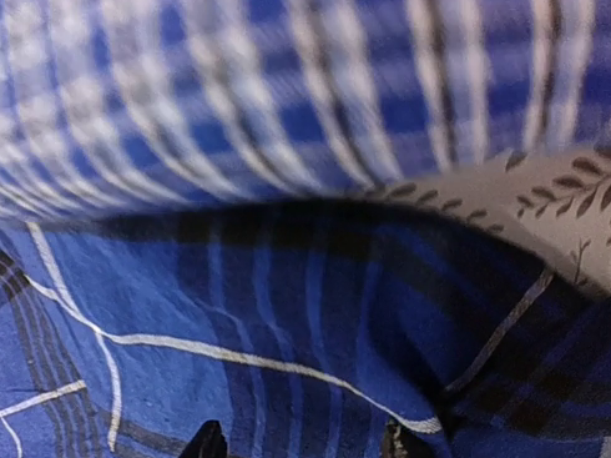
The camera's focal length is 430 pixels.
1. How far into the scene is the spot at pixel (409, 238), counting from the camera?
89 millimeters
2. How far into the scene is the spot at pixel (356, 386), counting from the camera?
92 millimeters
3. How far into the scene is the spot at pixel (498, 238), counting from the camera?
87 millimeters
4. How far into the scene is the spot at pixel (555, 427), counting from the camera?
76 millimeters
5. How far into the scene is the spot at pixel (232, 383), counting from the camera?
106 millimeters
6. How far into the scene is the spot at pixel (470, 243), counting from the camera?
88 millimeters
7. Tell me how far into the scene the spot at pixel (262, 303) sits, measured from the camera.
96 millimeters
